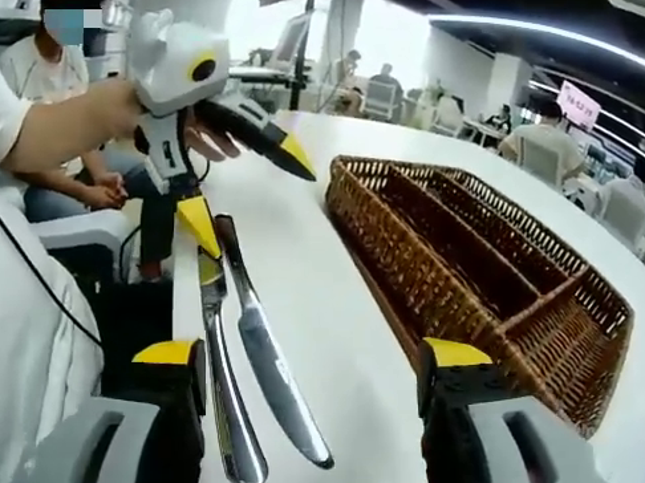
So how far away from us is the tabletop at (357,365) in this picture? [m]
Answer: 0.158 metres
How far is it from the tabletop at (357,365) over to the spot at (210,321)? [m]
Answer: 0.094 metres
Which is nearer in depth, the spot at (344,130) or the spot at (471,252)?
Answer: the spot at (471,252)
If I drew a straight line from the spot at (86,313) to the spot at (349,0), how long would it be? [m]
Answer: 4.619 metres
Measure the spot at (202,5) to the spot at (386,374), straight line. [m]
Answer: 3.995 metres
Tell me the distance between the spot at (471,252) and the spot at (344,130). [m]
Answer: 0.559 metres
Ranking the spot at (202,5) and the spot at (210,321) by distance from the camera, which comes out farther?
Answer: the spot at (202,5)
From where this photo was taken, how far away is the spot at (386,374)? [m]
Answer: 0.155 metres
